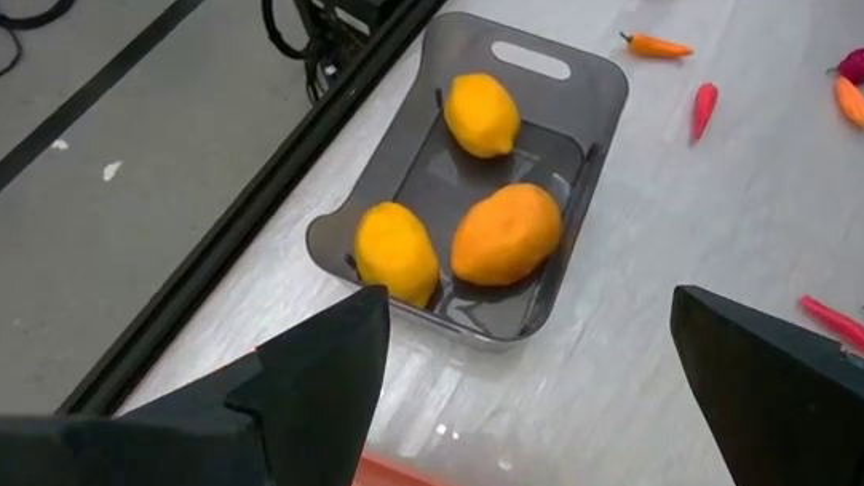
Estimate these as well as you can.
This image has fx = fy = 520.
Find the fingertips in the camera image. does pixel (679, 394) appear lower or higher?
In the camera image, pixel (679, 394) appears lower than the fingertips.
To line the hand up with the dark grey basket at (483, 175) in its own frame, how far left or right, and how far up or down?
Go 1.4 centimeters to the left and 4.0 centimeters down.
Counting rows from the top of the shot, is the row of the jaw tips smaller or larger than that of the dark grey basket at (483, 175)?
The row number is larger for the jaw tips.
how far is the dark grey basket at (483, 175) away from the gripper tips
The dark grey basket is 28.3 centimeters away.
